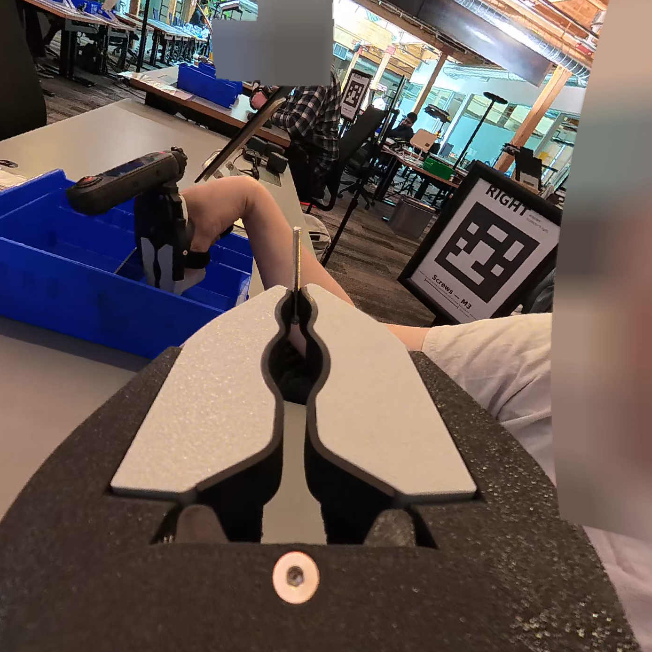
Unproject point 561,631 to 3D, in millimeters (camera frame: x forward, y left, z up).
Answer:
(49, -28, -37)

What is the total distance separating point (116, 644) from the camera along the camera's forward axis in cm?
4.3

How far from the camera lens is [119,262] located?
0.541 metres

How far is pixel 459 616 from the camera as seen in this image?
49 mm

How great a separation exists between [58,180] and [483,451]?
0.602 m

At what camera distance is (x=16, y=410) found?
0.314 m

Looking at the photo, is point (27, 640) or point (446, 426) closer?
point (27, 640)

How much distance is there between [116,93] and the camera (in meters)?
4.320

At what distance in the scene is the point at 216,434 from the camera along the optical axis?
0.073 meters

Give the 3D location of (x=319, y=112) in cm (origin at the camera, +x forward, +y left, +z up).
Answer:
(200.6, 4.1, 115.9)

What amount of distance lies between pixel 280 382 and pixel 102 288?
0.745 ft

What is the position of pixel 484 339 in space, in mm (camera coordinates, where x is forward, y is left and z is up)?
(418, -167, -13)

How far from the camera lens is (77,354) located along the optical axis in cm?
38.8

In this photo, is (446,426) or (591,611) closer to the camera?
(591,611)

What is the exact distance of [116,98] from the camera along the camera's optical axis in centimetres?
420.2

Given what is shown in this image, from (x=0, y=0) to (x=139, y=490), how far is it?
1552mm

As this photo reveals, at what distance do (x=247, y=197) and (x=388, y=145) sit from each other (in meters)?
5.060

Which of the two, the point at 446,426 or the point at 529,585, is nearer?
the point at 529,585

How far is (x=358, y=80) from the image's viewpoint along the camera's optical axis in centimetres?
260.1

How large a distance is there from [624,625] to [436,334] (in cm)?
40.6
